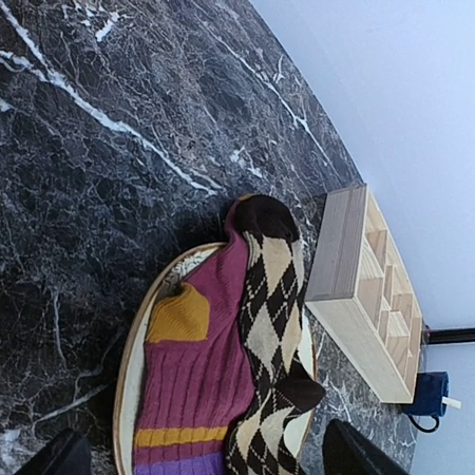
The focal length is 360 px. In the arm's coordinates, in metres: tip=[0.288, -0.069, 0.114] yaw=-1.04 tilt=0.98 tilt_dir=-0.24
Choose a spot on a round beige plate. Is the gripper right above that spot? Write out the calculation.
Round beige plate: pixel (127, 371)
Going straight down, the gripper lands at: (52, 391)
Error right in the image: about 0.028 m
Error up in the image: about 0.012 m
Image right, in the arm's axes = (cos(yaw), sin(yaw)) = (cos(-1.04), sin(-1.04)) = (0.506, -0.862)
Image up, in the arm's axes = (-sin(yaw), cos(yaw)) = (0.862, 0.506)
Move = error right * image right + error up * image up = 0.028 * (0.506, -0.862) + 0.012 * (0.862, 0.506) = (0.025, -0.018) m
New position = tip + move = (0.288, -0.069) + (0.025, -0.018) = (0.313, -0.087) m
Distance to move = sqrt(0.025^2 + (-0.018)^2) = 0.031 m
Lined up (within 0.02 m)? 0.031 >= 0.02, so no
